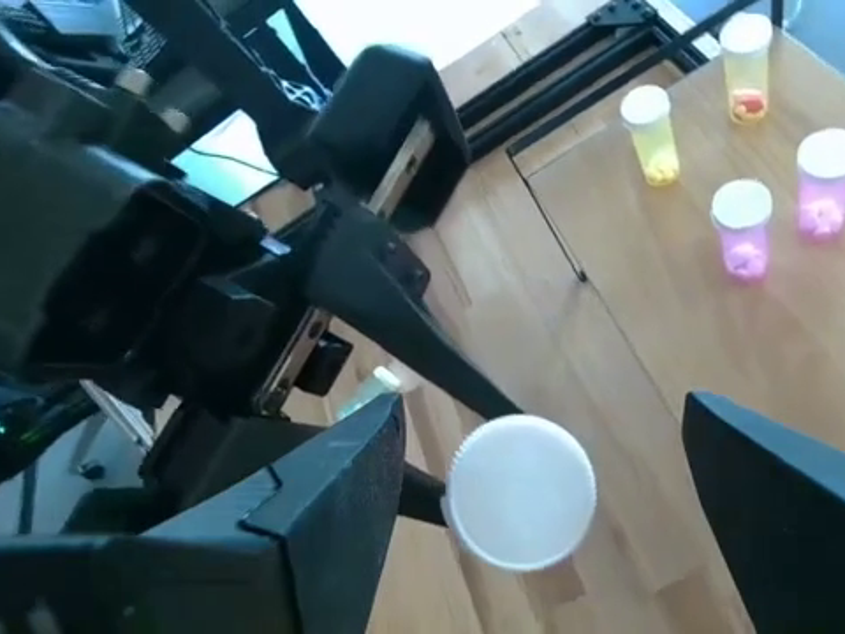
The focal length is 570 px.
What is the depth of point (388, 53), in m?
0.172
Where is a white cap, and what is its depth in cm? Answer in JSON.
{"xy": [830, 152], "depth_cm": 26.2}
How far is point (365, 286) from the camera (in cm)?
15.7
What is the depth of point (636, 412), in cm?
45.7
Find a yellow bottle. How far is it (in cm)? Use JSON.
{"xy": [646, 104], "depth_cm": 31.8}
